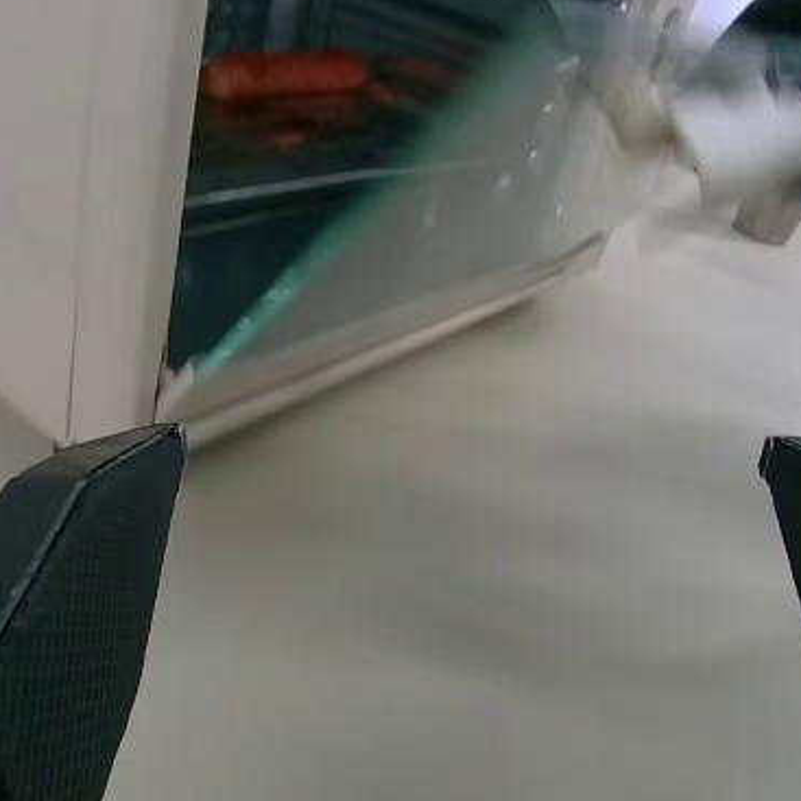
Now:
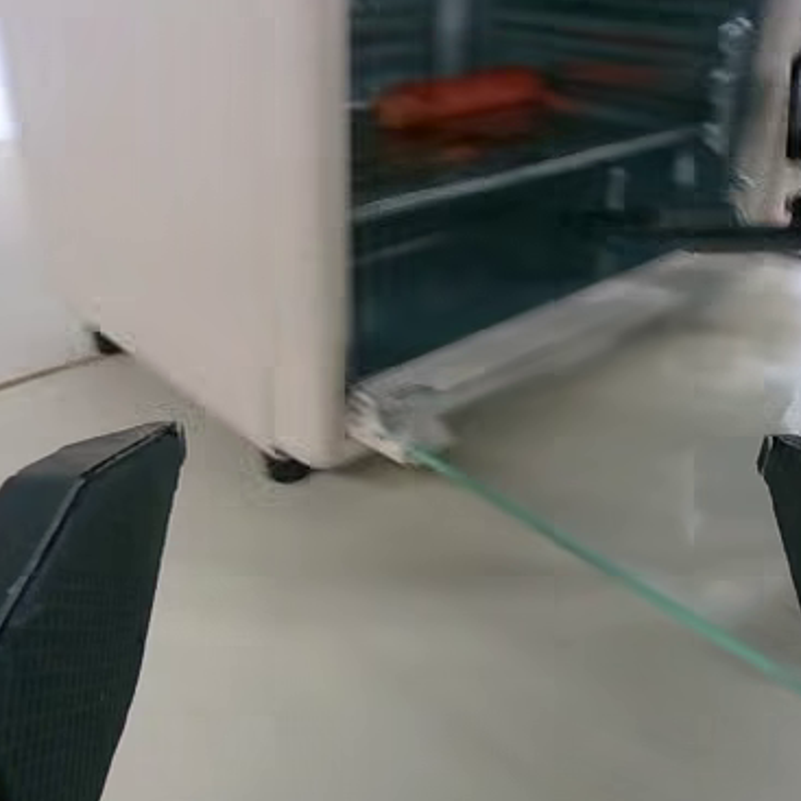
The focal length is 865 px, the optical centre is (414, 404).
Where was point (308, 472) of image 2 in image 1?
hidden
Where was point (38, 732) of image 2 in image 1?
on the gripper
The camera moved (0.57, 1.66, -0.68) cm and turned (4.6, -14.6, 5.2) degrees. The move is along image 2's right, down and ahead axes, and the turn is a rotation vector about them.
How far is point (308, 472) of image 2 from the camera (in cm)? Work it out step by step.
Same point in image 1: hidden, so can't triangulate
Depth ≈ 28.1 cm
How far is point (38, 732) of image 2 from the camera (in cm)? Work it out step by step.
Same point in image 1: it moves with the camera, so can't triangulate
Depth ≈ 6.4 cm
